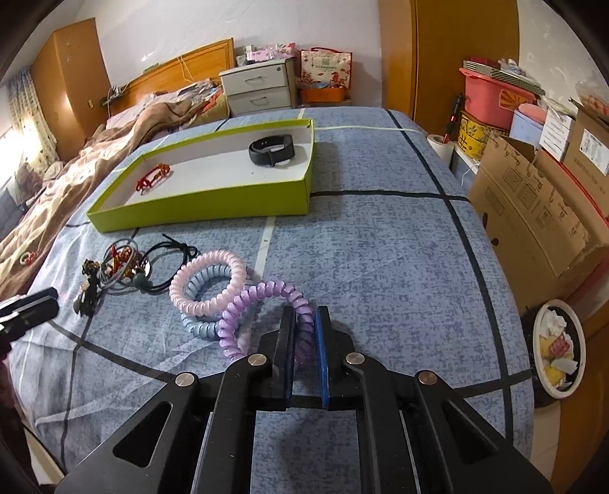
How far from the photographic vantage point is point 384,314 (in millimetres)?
126

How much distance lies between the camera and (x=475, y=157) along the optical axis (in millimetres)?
719

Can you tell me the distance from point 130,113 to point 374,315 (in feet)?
7.179

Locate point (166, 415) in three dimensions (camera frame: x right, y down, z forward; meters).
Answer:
(-0.042, 0.049, 0.050)

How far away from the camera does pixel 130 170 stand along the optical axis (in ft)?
0.883

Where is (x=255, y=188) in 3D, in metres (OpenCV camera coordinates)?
(-0.035, -0.050, 0.167)

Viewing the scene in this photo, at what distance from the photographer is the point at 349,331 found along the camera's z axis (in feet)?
0.400

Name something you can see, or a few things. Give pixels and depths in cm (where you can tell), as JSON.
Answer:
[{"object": "pink coil", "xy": [208, 281], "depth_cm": 15.5}, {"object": "cardboard boxes", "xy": [533, 212]}, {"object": "bedspread", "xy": [381, 247], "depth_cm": 15.6}, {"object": "purple coil hair tie", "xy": [263, 304]}]

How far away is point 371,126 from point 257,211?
0.238 meters

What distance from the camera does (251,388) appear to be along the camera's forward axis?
0.214 feet

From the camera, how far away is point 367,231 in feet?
0.547

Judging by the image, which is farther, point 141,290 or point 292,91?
point 292,91

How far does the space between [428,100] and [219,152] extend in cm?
95.8

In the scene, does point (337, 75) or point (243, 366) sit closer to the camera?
point (243, 366)

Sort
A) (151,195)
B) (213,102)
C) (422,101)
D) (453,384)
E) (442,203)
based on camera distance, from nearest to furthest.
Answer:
1. (453,384)
2. (442,203)
3. (151,195)
4. (422,101)
5. (213,102)

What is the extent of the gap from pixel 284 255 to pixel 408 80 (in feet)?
3.494

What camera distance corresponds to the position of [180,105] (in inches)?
41.02

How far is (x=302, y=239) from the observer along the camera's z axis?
0.170 meters
